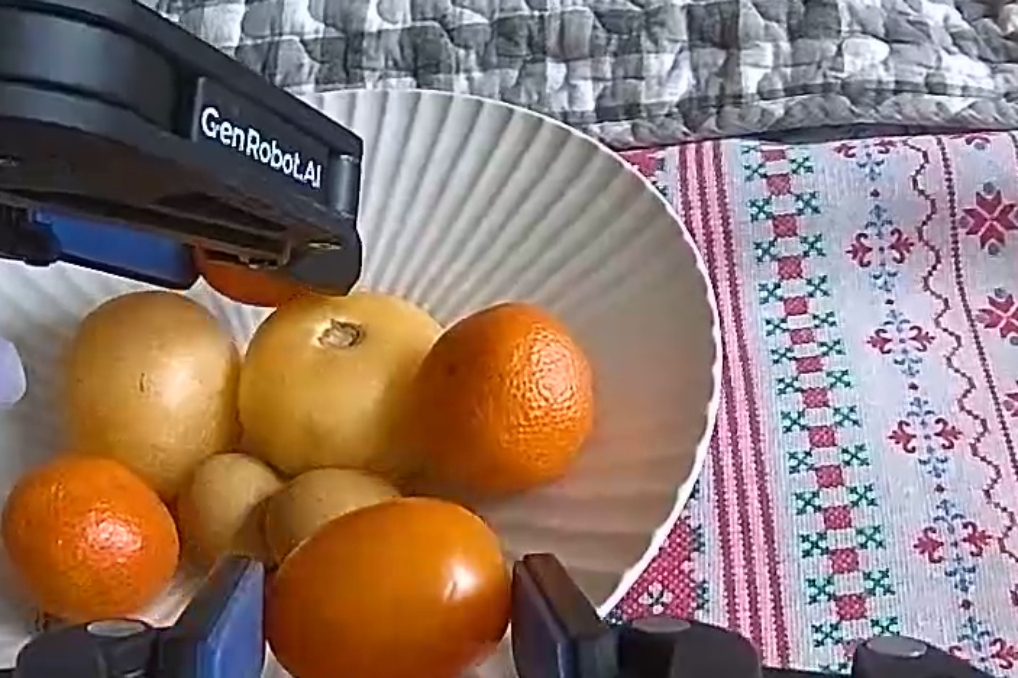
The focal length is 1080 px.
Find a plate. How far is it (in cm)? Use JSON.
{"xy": [484, 204], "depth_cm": 28.4}
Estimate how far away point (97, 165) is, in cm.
12.0
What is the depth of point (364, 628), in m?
0.13
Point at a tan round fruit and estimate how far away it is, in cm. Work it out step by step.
Position in the image: (155, 368)
Edges: (72, 344), (238, 429)
Size in the image = sqrt((238 - 72)^2 + (429 - 344)^2) = 186 px
Real size ≈ 4.3 cm
Distance = focal length * real size / size in the image = 1080 * 4.3 / 186 = 25.0 cm
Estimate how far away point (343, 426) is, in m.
0.23
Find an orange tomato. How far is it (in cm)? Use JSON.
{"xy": [388, 597], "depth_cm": 13.2}
